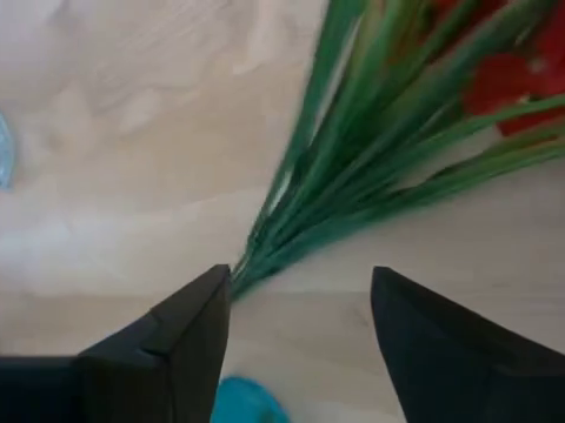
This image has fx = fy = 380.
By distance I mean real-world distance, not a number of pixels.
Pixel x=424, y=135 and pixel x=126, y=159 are 17 cm apart.
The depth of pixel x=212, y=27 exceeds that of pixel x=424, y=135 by 5 cm.
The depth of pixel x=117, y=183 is 22 cm.
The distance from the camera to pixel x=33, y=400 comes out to 3 cm.
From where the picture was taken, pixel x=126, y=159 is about 21 cm away.
